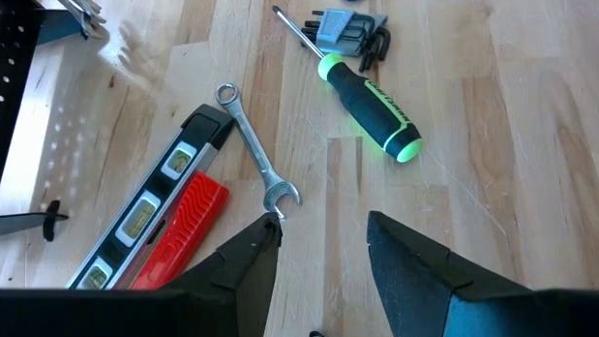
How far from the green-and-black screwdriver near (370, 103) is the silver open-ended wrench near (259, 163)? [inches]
3.9 inches
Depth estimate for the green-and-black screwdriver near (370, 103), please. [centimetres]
22.7 centimetres
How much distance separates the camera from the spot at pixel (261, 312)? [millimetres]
77 millimetres
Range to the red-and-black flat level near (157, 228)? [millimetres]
249 millimetres
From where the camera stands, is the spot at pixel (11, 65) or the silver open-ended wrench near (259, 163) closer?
the silver open-ended wrench near (259, 163)
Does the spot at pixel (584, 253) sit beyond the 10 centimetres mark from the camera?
yep
